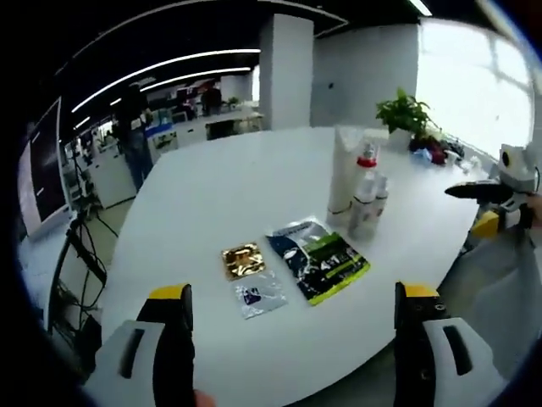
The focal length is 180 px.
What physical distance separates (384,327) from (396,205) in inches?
12.57

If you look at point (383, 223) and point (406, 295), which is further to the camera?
point (383, 223)

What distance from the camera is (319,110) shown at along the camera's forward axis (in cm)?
310.2

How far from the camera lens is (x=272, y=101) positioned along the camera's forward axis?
2351mm

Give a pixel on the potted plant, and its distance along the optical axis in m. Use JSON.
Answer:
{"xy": [405, 112], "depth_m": 0.761}

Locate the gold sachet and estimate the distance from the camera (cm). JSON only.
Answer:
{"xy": [243, 260], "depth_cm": 27.5}

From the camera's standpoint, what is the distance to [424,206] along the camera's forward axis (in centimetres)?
39.5

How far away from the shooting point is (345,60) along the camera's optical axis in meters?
2.14

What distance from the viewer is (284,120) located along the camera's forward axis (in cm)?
263.3

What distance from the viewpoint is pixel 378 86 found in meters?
1.94

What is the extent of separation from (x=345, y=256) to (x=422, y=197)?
1.222ft

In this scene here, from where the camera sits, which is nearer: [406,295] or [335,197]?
[406,295]

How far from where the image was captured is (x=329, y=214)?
13.03 inches

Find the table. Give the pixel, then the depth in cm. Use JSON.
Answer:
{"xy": [254, 178], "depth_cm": 51.3}

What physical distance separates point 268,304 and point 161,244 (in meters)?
0.25

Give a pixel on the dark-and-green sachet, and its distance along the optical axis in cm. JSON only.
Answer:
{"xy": [319, 259], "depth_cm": 27.2}

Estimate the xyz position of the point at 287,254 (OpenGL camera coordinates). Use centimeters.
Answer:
(-0.1, -7.3, -28.0)

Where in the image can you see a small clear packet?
[258,295]

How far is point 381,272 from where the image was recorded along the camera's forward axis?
24.6cm

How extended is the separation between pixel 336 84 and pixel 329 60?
0.55 metres

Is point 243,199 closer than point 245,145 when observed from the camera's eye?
Yes

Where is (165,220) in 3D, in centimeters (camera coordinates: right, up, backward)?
(-29.2, -2.8, -35.5)
